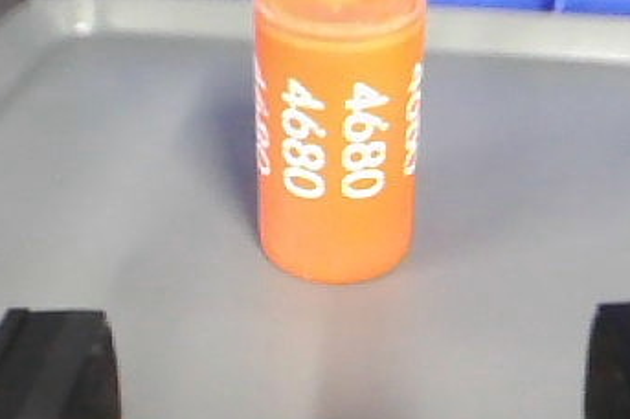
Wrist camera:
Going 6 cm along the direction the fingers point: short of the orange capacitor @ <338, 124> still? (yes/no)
Yes.
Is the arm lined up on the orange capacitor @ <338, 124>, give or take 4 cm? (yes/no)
Yes.
